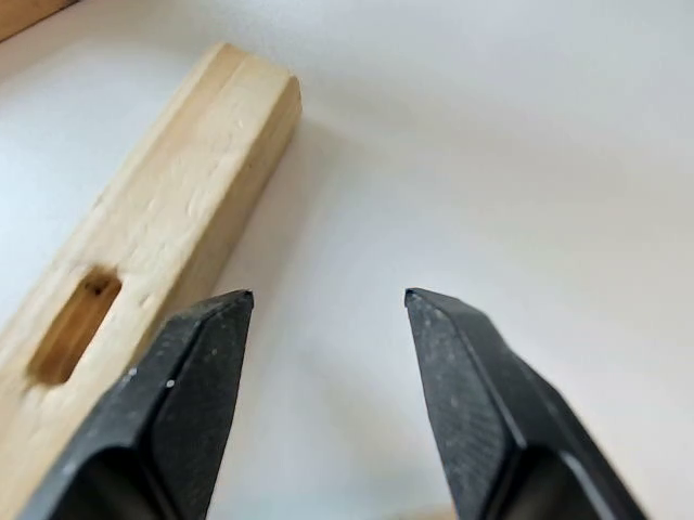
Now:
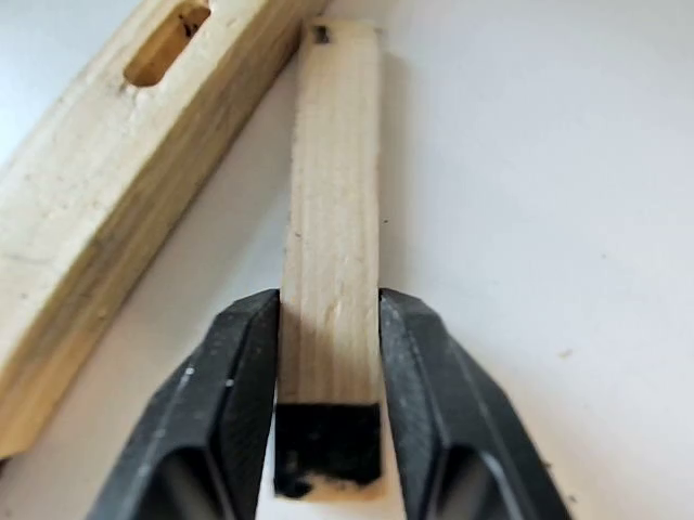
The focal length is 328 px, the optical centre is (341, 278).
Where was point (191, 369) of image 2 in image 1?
on the gripper
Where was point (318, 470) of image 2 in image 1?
out of view
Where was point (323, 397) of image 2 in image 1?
out of view
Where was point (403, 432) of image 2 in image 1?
on the gripper
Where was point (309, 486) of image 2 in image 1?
out of view
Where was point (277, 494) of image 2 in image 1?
out of view
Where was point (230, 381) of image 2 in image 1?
on the gripper
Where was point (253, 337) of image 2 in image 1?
on the gripper
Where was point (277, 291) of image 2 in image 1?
on the gripper
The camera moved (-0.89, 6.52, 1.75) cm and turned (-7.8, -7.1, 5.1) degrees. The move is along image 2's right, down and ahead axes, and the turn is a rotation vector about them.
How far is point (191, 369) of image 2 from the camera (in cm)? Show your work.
Match in image 1: it moves with the camera, so can't triangulate
Depth by eye ~ 6.3 cm
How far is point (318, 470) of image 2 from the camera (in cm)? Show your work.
Match in image 1: out of view, so can't triangulate
Depth by eye ~ 8.0 cm
